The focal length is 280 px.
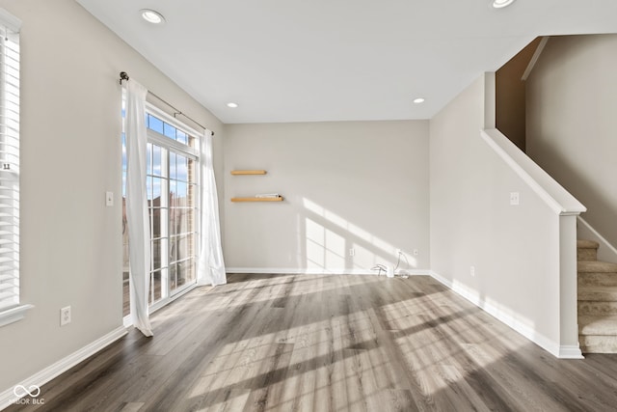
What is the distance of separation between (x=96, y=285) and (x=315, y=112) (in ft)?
11.3

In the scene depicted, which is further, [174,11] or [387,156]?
[387,156]

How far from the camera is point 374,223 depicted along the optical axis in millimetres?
4699

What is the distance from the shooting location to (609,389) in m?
1.73

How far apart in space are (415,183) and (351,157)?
3.81ft

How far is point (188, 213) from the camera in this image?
3.94 meters

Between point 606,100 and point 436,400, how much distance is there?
11.5ft

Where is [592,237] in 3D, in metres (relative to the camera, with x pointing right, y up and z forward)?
(3.13, -0.35, 3.09)

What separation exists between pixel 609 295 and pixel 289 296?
309cm

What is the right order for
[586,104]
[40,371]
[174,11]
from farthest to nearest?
1. [586,104]
2. [174,11]
3. [40,371]

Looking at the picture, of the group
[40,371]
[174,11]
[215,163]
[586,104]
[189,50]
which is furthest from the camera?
[215,163]

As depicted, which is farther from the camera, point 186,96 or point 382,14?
point 186,96

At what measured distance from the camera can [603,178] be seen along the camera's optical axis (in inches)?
118

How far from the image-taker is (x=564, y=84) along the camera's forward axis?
335 cm

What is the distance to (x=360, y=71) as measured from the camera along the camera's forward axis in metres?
3.03

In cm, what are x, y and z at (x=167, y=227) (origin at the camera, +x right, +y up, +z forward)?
(-169, -25, 336)

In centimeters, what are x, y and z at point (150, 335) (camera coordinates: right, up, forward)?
(-138, -113, 246)

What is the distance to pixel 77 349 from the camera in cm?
201

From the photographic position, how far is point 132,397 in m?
1.65

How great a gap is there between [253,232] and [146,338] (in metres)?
2.57

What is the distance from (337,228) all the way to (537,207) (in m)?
2.79

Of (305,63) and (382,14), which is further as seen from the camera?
(305,63)

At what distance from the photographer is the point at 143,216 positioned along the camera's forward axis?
8.27 ft
